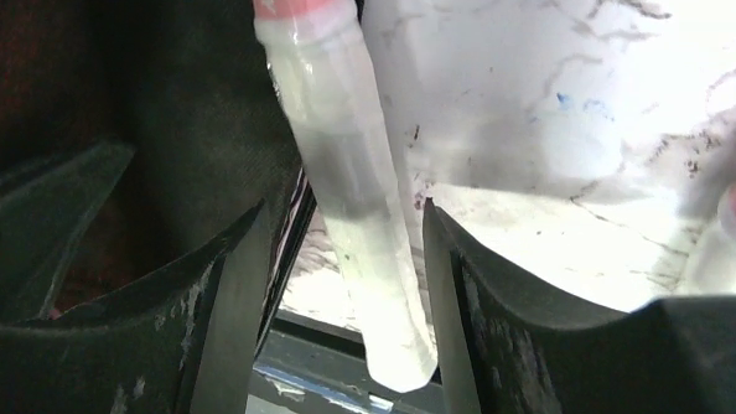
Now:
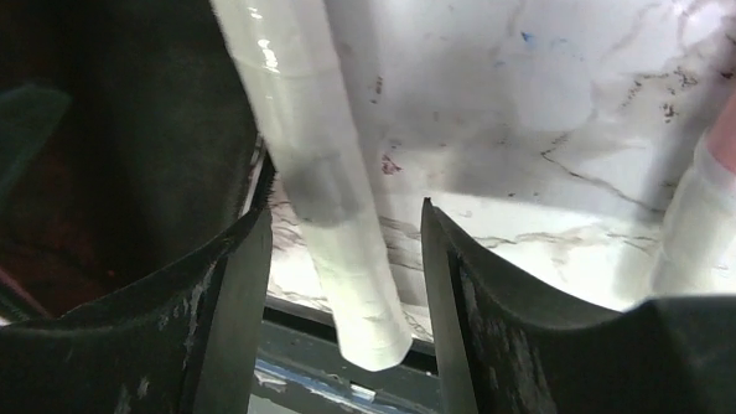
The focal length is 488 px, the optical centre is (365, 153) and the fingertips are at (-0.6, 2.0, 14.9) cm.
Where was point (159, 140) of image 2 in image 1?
[198, 176]
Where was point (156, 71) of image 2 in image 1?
[200, 113]
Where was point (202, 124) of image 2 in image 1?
[242, 164]
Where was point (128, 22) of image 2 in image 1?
[175, 71]
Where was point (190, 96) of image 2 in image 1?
[231, 137]
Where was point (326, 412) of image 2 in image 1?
out of view
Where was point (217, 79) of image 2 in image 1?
[259, 124]
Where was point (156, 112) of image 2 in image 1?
[198, 150]
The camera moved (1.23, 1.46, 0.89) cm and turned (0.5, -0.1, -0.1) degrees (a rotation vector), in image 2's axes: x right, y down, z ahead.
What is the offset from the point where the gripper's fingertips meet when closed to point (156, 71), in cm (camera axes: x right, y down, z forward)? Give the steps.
Match in image 1: (200, 113)
Lens distortion: small
Corrected for the turn = (200, 113) rotated by (-0.5, 0.1, 0.1) degrees = (201, 117)
Disparity in y = 117 - 71 = 46 px
Pixels from centre = 117 - 153 = -36 px
Depth = (focal length * move down - pixels from centre * move ahead) / disparity = (488 * 1.46 - (-36) * 0.89) / 46 = (712.48 - (-32.04)) / 46 = 744.52 / 46 = 16.2 cm
Right of the camera = (x - centre x) * depth / focal length = (156 - 365) * 16.2 / 488 = -6.9 cm
Down from the camera = (y - centre y) * depth / focal length = (71 - 153) * 16.2 / 488 = -2.7 cm
Offset = (right, down, depth) - fingertips = (-6.9, -2.7, 16.2) - (-0.6, 2.0, 14.9) = (-6.3, -4.7, 1.3) cm
Would closing now pinch that exact spot? no
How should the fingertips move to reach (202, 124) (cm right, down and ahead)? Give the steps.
Match in image 1: (242, 164)
Lens distortion: small
Corrected for the turn = (242, 164) rotated by (-0.5, 0.1, 0.1) degrees = (243, 168)
Disparity in y = 168 - 124 = 44 px
Pixels from centre = 168 - 153 = 15 px
Depth = (focal length * move down - pixels from centre * move ahead) / disparity = (488 * 1.46 - 15 * 0.89) / 44 = (712.48 - 13.35) / 44 = 699.13 / 44 = 15.9 cm
Right of the camera = (x - centre x) * depth / focal length = (202 - 365) * 15.9 / 488 = -5.3 cm
Down from the camera = (y - centre y) * depth / focal length = (124 - 153) * 15.9 / 488 = -0.9 cm
Offset = (right, down, depth) - fingertips = (-5.3, -0.9, 15.9) - (-0.6, 2.0, 14.9) = (-4.7, -2.9, 1.0) cm
Would closing now pinch that exact spot? no
